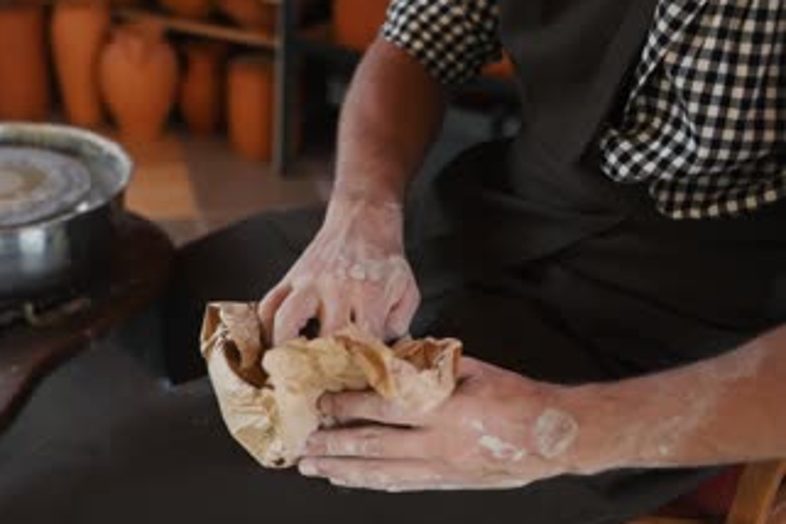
Please report the distance between the lens and the pottery tool at (15, 317).
a) 1.54 metres b) 3.42 metres c) 2.30 metres
Answer: a
